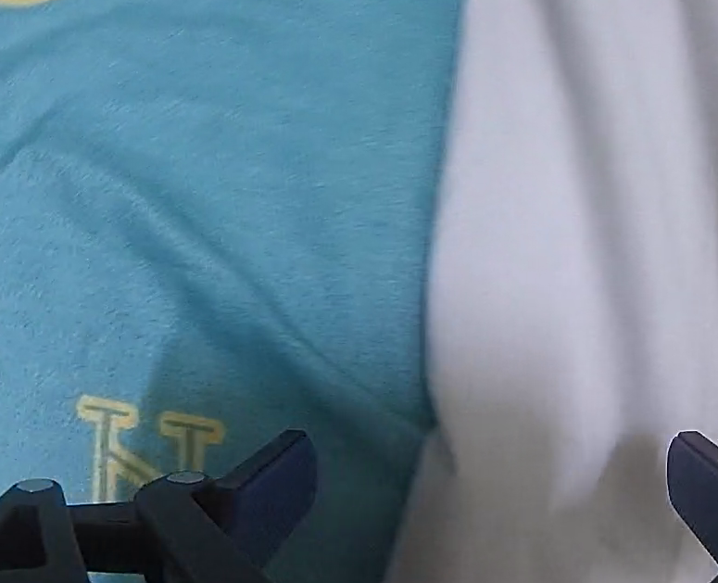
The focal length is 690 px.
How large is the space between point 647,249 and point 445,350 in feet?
0.245

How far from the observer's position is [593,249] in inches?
8.10

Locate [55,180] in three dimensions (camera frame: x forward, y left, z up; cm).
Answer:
(19.3, 9.2, 3.2)

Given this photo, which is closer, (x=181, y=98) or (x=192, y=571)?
(x=192, y=571)

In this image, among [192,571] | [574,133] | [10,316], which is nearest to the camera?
[192,571]

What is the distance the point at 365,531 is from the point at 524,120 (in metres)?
0.135

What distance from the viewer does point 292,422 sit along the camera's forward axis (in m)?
0.186

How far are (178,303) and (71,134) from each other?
6.4cm

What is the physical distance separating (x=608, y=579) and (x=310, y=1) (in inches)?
8.06

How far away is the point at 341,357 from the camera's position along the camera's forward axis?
0.628 feet

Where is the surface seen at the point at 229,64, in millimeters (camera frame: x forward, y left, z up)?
(208, 43, 70)

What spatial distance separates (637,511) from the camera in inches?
7.38

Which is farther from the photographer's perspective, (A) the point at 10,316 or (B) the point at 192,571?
(A) the point at 10,316

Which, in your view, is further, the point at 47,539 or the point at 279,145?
the point at 279,145

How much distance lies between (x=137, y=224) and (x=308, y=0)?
92mm

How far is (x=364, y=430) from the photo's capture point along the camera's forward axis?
7.40 inches

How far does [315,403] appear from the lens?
18.7cm

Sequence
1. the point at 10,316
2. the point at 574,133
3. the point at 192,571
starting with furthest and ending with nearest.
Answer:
1. the point at 574,133
2. the point at 10,316
3. the point at 192,571

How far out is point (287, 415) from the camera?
0.186 m

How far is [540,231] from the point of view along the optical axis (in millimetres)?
205

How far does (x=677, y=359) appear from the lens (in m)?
0.201

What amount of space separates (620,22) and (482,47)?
5.6cm

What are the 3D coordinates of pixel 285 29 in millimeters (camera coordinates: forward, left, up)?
(213, 26, 84)
